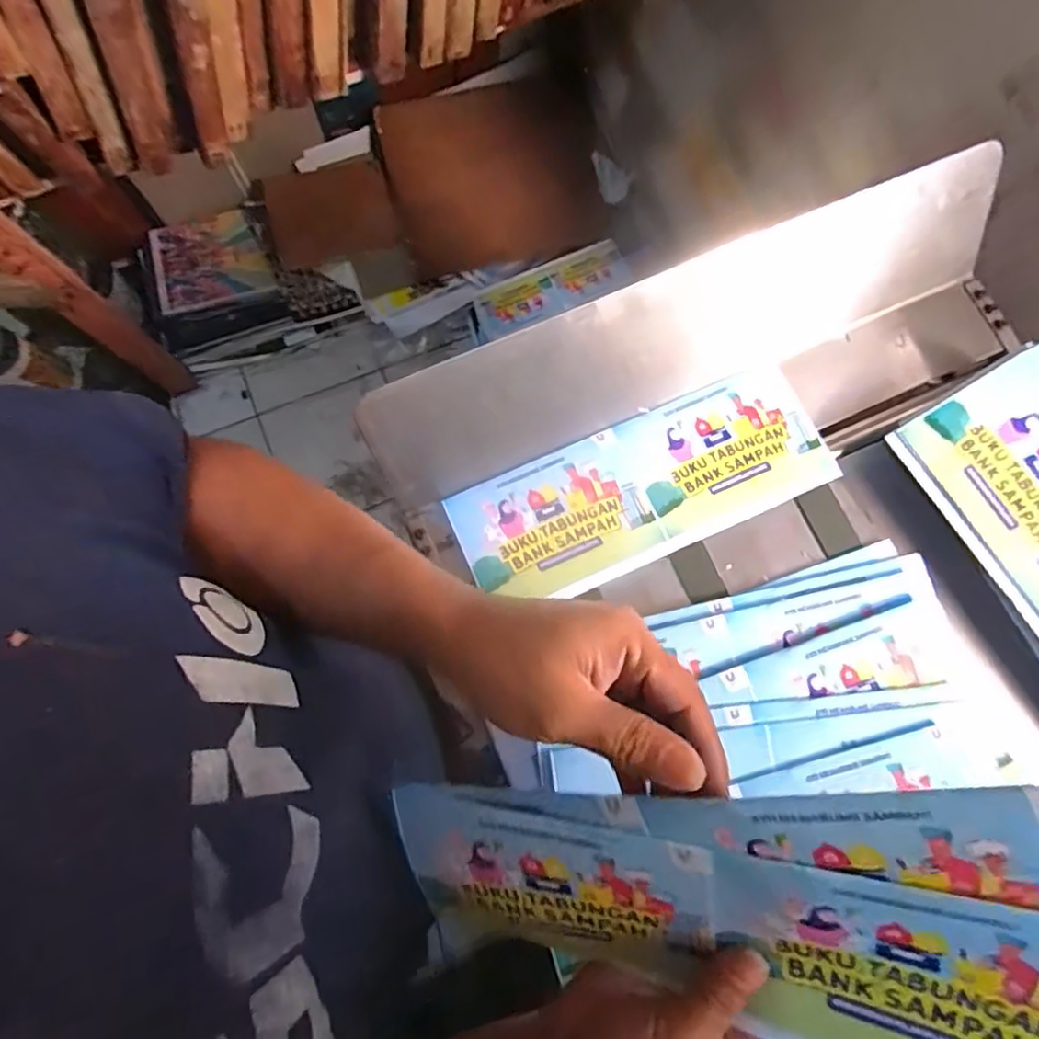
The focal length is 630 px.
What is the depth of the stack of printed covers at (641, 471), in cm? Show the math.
Opposite edges: (469, 569), (811, 418)
True size ≈ 30.5 cm
Size in pixels = √((811 − 469)² + (569 − 418)²) = 374 px
Distance from the camera = focal length × true size ÷ size in pixels = 630 × 30.5 ÷ 374 = 51.4 cm
